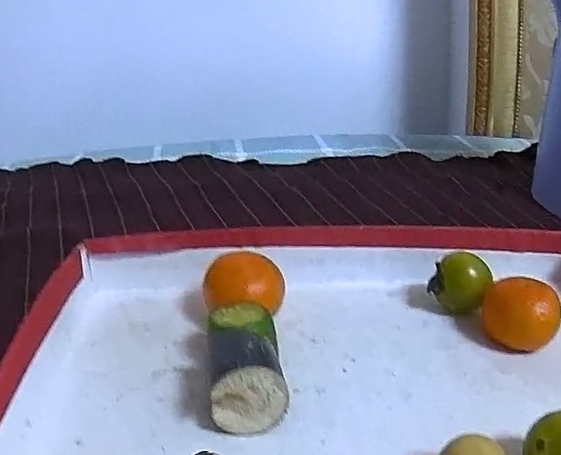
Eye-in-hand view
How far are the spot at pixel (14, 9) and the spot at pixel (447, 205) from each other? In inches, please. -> 28.4 inches or so.
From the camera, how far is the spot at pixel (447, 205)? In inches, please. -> About 19.2 inches from the camera.
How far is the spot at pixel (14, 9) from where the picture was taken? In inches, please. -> Around 32.5 inches.
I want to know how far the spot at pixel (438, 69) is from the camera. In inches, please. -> That's 34.6 inches.
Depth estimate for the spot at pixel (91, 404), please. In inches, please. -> Roughly 10.0 inches.
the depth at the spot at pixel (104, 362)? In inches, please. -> It's 11.1 inches away.
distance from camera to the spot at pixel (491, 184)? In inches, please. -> Close to 21.2 inches.
